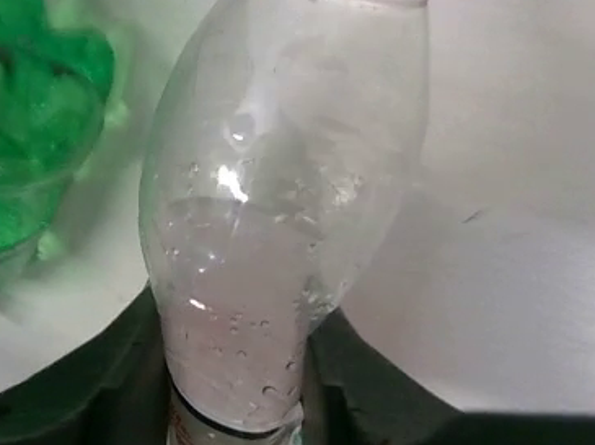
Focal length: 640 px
pixel (509, 87) depth from viewpoint - 151mm
pixel (444, 256) z distance from camera - 175mm
pixel (39, 20) distance from viewpoint - 174mm
sensor-to-pixel (535, 131) distance - 152mm
